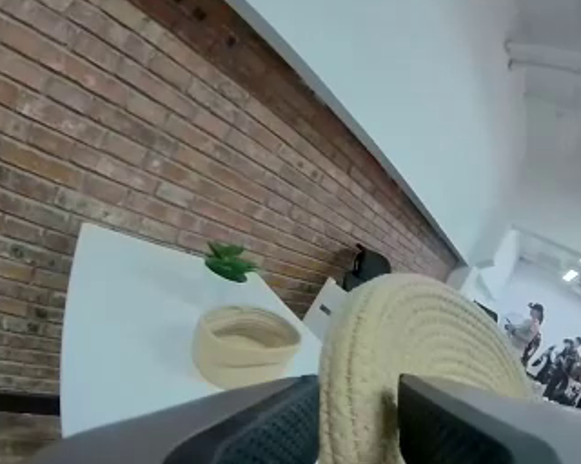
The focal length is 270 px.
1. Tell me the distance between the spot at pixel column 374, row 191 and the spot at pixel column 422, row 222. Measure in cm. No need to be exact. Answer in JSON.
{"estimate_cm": 70}
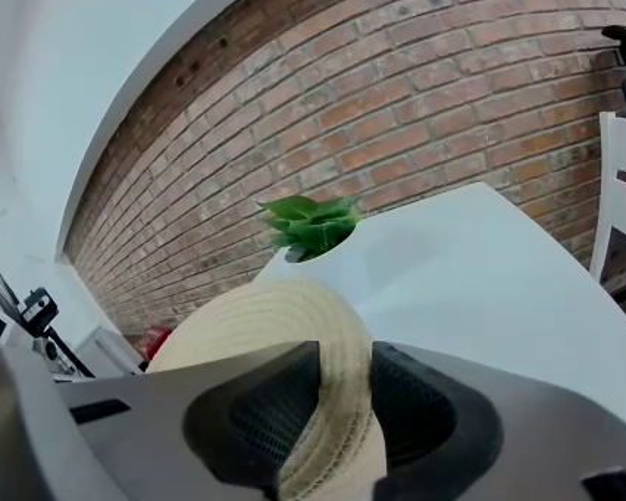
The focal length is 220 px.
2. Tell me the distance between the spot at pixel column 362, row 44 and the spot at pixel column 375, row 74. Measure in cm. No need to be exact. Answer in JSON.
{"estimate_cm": 8}
